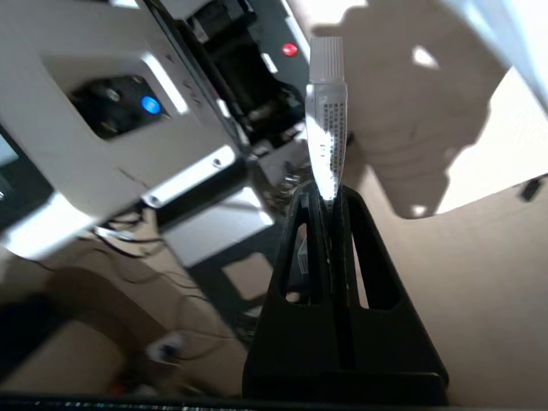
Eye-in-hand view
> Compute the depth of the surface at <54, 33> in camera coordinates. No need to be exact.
The camera is 25 cm from the surface at <54, 33>.
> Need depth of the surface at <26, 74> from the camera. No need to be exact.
Roughly 21 cm.
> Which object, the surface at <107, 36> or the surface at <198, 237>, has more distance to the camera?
The farther one is the surface at <198, 237>.
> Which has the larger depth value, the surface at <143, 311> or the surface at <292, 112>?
The surface at <143, 311> is the more distant one.
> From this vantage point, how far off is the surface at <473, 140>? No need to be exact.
That's 26 cm.
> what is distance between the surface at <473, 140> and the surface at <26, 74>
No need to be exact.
Roughly 29 cm in a straight line.
